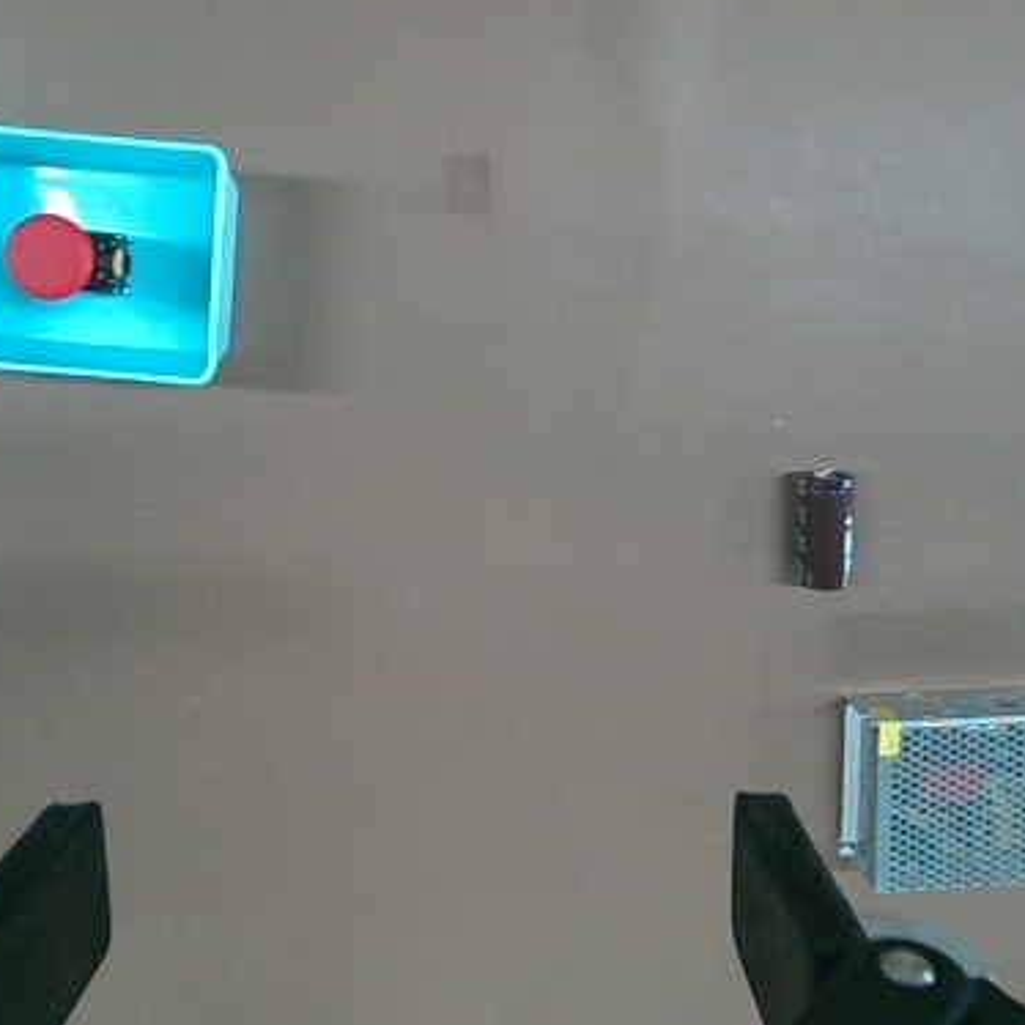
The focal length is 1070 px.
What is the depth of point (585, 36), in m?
0.55
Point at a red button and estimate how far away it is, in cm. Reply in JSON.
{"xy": [50, 253], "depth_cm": 47.1}
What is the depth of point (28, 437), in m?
0.56
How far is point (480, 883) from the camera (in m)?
0.60
